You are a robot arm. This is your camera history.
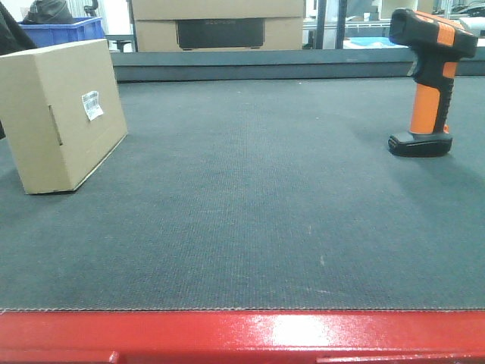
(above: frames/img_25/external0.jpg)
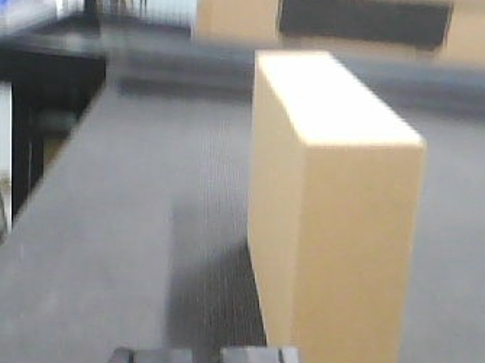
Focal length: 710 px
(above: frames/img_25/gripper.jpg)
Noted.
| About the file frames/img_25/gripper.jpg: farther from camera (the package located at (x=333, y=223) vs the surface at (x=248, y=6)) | The surface at (x=248, y=6). |
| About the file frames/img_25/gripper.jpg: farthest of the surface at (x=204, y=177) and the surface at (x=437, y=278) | The surface at (x=204, y=177). |
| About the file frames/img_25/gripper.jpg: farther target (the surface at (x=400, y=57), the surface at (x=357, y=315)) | The surface at (x=400, y=57). |
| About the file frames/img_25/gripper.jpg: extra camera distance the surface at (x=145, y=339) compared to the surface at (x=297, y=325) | 76 millimeters. |
